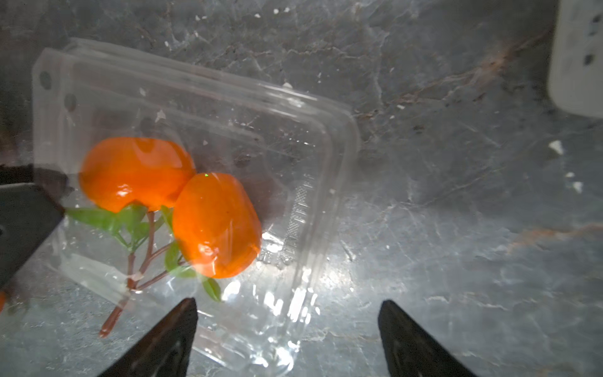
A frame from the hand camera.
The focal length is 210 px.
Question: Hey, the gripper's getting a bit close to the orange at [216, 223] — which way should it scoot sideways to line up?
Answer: Left.

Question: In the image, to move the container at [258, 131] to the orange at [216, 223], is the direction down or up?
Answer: Down.

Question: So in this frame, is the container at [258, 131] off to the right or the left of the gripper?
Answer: Left.

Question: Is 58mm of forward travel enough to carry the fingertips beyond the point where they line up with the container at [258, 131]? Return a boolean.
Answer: False

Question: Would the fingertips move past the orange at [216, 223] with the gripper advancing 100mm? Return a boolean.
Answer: True

